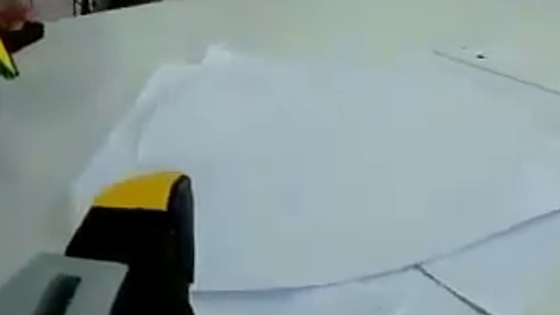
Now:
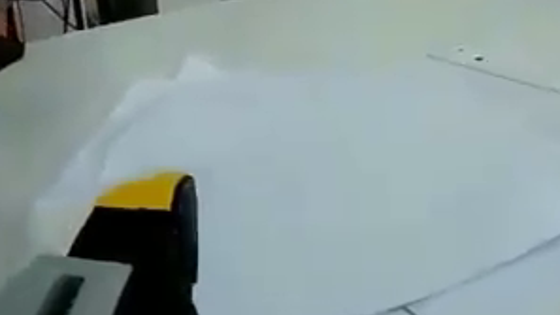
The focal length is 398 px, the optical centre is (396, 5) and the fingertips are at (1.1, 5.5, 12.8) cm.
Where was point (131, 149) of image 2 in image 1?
[159, 131]
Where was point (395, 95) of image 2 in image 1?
[403, 86]
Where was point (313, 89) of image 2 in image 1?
[328, 78]
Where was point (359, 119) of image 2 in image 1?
[371, 107]
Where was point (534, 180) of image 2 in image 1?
[530, 166]
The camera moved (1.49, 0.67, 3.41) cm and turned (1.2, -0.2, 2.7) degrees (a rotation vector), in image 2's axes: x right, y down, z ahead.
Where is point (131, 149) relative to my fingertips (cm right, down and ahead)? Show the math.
In image 1: (159, 131)
Lens distortion: too large to triangulate
Depth by eye ≈ 23.6 cm
Right of the camera ≈ -20.0 cm
Down from the camera ≈ 10.9 cm
Offset = (right, down, depth) - fingertips = (-20.0, 10.9, 23.6) - (1.1, 5.5, 12.8) = (-21.1, 5.4, 10.8) cm
Would the fingertips close on that exact spot? no
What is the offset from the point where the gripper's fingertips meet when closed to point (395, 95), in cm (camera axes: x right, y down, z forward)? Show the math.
In image 1: (403, 86)
Lens distortion: too large to triangulate
Depth by eye ≈ 37.0 cm
Right of the camera ≈ -0.2 cm
Down from the camera ≈ 8.5 cm
Offset = (right, down, depth) - fingertips = (-0.2, 8.5, 37.0) - (1.1, 5.5, 12.8) = (-1.3, 3.0, 24.2) cm
Would the fingertips close on that exact spot? no
